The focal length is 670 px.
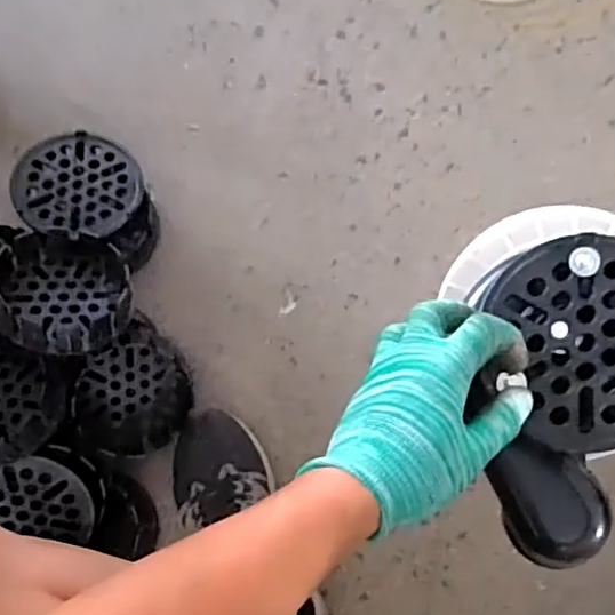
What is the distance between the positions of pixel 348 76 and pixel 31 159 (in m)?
0.360

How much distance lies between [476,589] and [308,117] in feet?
1.836

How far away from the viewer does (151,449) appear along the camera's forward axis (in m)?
0.726

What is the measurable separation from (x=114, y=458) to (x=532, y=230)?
469 mm

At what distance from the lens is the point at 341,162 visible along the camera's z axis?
0.784 metres

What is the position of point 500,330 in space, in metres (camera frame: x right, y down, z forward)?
(0.115, 0.017, 0.393)

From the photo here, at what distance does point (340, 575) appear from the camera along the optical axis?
695mm

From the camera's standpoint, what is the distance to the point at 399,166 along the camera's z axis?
77.4 centimetres

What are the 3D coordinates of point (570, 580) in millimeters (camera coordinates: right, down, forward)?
(284, 295, 667)

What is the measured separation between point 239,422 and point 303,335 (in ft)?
0.397

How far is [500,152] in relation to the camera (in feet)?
2.494

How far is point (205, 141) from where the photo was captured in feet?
2.640

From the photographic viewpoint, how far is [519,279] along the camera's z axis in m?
0.430

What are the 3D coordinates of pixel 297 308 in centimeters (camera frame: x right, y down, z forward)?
(-0.8, 0.8, 75.9)

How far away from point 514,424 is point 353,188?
0.442 m

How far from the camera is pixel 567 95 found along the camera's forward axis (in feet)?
2.503

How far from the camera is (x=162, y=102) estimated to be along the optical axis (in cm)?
82.6
